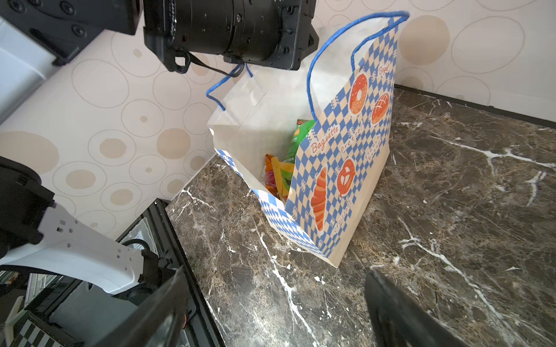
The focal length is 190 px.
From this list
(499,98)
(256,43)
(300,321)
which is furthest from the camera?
(499,98)

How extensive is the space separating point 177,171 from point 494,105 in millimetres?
888

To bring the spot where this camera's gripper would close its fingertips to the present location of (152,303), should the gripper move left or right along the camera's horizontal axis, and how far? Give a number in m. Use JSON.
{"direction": "left", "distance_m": 0.045}

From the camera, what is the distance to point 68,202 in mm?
534

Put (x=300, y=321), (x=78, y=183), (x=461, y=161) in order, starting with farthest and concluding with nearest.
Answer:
1. (x=78, y=183)
2. (x=461, y=161)
3. (x=300, y=321)

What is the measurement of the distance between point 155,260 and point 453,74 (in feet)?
2.58

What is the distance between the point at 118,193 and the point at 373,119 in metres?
0.72

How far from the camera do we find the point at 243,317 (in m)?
0.40

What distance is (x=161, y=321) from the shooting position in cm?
7.4

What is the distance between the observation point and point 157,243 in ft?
1.91

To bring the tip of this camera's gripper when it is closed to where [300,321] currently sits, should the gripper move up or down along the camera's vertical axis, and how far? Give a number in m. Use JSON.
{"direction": "down", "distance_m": 0.209}

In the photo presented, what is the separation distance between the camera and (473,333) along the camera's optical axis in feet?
0.89

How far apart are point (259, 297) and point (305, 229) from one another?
0.27m

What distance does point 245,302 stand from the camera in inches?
16.22

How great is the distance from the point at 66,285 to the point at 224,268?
2.006 feet

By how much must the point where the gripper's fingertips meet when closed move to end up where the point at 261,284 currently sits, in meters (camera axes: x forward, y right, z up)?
(0.322, -0.035, -0.178)

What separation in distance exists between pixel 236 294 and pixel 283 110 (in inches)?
15.14

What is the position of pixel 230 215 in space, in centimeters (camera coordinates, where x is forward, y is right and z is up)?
(53.5, -13.0, -11.5)

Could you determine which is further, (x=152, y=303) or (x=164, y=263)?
(x=164, y=263)

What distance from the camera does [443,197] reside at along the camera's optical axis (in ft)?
1.20

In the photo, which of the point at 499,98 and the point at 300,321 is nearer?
the point at 300,321

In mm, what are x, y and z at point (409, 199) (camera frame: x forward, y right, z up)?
(387, 261, -52)

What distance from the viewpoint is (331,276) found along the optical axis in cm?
37.4

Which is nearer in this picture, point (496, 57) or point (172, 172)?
point (496, 57)

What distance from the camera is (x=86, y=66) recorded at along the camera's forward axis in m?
0.44

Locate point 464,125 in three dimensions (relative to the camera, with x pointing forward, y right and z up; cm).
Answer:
(41.6, 40.0, 9.1)

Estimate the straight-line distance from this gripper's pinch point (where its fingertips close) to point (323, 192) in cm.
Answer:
16.9
